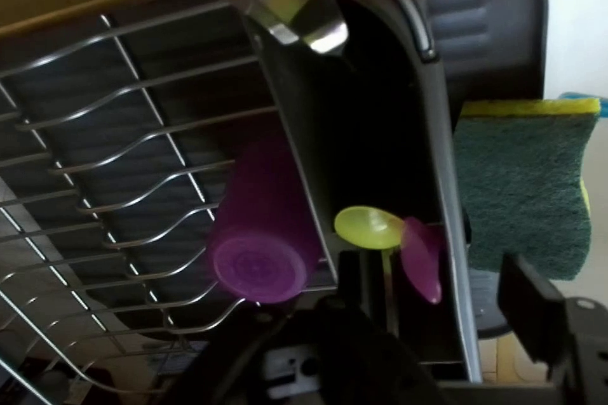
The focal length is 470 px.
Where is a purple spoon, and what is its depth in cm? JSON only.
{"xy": [420, 248], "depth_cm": 18.5}
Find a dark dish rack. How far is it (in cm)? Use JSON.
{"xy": [112, 103], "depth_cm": 29.4}
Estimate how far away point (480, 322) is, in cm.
38.2
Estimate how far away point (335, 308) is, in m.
0.122
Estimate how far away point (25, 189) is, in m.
0.343
